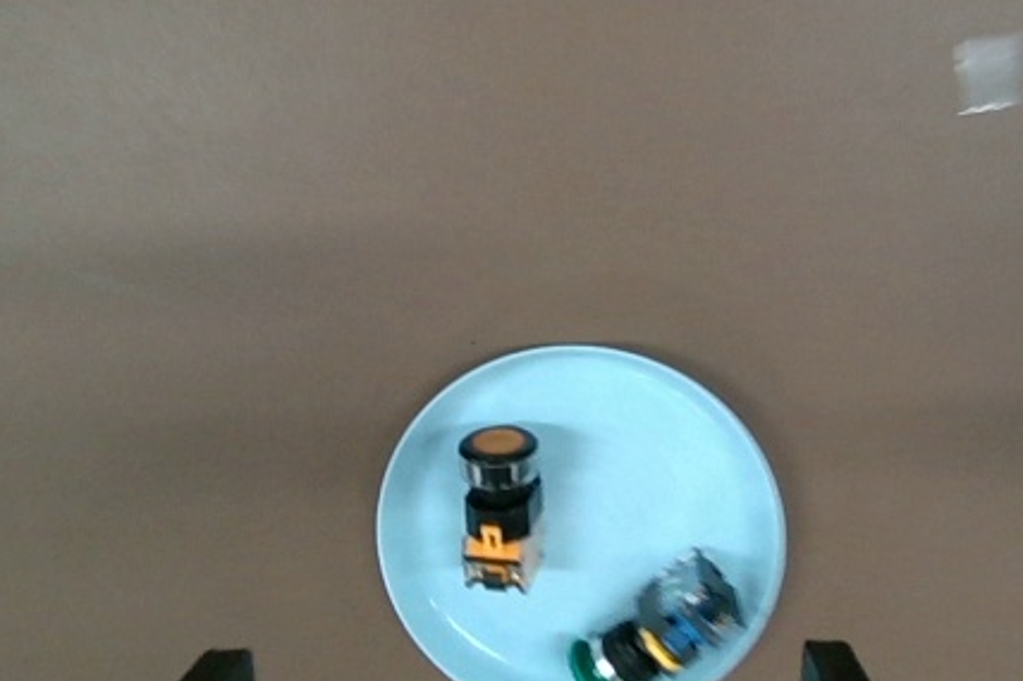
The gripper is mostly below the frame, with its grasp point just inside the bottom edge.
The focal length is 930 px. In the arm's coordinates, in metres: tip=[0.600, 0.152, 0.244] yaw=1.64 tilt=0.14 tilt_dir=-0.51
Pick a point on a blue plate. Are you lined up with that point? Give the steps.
Blue plate: pixel (651, 471)
Going straight down, the gripper lands at: (613, 335)
Error right in the picture ≈ 0.018 m
Error up in the picture ≈ -0.064 m
Picture right, in the arm's axes = (cos(yaw), sin(yaw)) = (cos(1.64), sin(1.64)) = (-0.069, 0.998)
Picture up, in the arm's axes = (-sin(yaw), cos(yaw)) = (-0.998, -0.069)
Move = error right × picture right + error up × picture up = 0.018 × (-0.069, 0.998) + (-0.064) × (-0.998, -0.069) = (0.063, 0.022) m
Goal = tip + move = (0.600, 0.152) + (0.063, 0.022) = (0.663, 0.174) m
Distance to move = √(0.063² + 0.022²) = 0.067 m
Lined up (within 0.02 m)? 0.067 ≥ 0.02, so no
